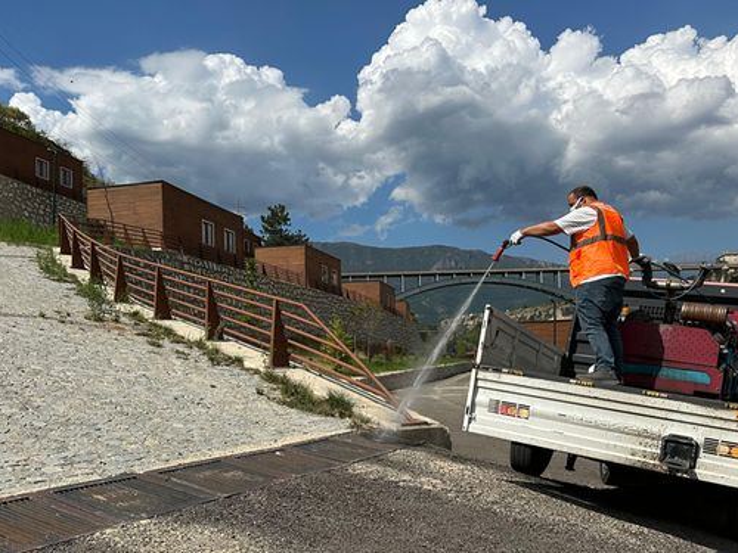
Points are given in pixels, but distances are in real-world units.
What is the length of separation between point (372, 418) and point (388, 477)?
260 centimetres

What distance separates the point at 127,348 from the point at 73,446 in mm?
4708

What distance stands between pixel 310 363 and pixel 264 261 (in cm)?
3865

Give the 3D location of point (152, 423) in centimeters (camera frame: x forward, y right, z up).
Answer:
(645, -224, -153)

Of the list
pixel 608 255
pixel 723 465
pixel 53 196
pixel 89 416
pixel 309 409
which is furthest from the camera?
pixel 53 196

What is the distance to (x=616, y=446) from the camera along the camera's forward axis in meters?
4.60

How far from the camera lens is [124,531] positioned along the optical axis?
355 centimetres

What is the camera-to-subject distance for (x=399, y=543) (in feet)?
12.4

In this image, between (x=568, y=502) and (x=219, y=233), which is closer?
(x=568, y=502)

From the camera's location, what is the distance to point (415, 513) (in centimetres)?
435

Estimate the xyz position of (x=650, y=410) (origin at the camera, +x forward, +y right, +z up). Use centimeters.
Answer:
(449, 204, -97)

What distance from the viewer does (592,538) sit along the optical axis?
14.2ft

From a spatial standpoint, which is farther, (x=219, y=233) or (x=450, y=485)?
(x=219, y=233)

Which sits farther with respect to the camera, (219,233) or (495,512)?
(219,233)

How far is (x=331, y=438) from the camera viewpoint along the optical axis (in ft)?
21.5

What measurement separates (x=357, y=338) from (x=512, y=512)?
37552 millimetres

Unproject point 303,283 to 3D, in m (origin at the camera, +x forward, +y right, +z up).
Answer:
(46.30, -4.88, -0.55)

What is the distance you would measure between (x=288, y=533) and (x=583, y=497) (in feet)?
10.8

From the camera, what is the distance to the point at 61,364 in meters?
8.13

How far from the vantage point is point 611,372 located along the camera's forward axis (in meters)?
4.99

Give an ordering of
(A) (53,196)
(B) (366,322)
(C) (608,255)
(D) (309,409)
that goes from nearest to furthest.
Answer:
(C) (608,255)
(D) (309,409)
(A) (53,196)
(B) (366,322)

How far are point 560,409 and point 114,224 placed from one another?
99.5 feet

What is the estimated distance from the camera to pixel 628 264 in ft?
17.1
